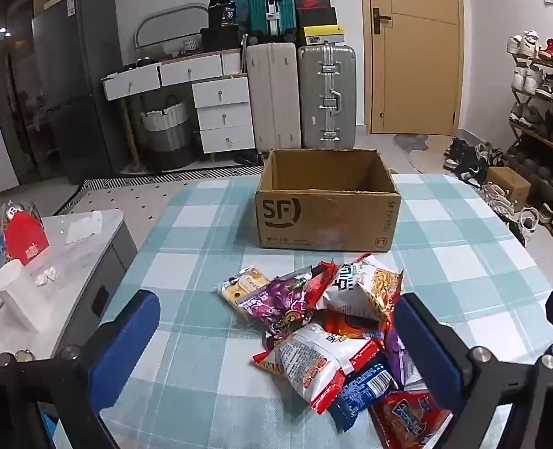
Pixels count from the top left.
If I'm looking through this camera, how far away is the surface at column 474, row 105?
2.39 m

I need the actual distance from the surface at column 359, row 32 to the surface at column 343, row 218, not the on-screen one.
2.46 m

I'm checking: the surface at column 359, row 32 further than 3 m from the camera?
no

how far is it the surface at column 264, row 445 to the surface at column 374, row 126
2.89 m

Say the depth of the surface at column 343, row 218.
0.47 m

